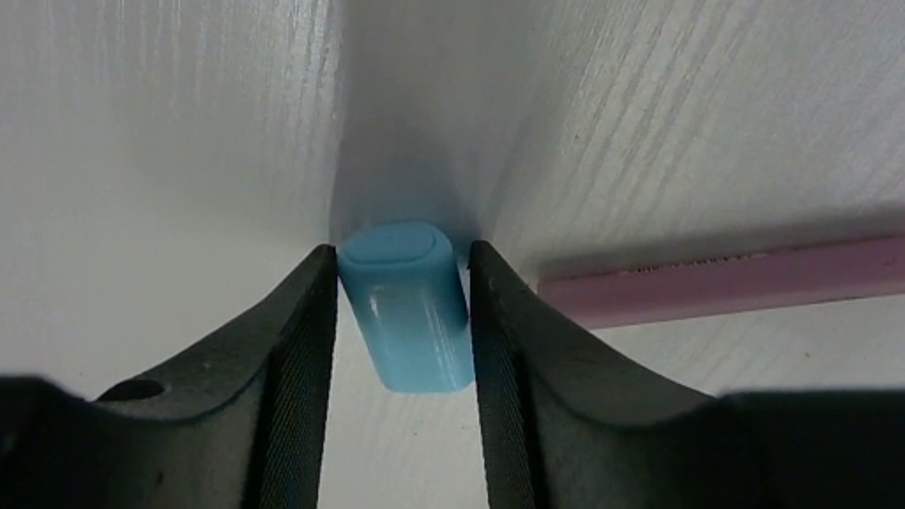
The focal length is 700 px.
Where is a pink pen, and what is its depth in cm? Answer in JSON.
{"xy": [900, 264], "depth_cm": 13.0}
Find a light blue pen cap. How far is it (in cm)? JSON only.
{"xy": [398, 269], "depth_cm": 13.6}
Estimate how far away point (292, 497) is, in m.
0.085
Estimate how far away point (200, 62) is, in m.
0.130
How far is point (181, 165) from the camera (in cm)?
14.6
